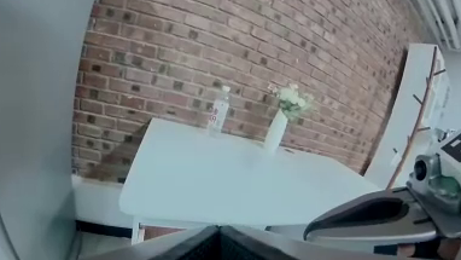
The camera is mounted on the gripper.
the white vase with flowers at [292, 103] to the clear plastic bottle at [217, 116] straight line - 33.1 cm.
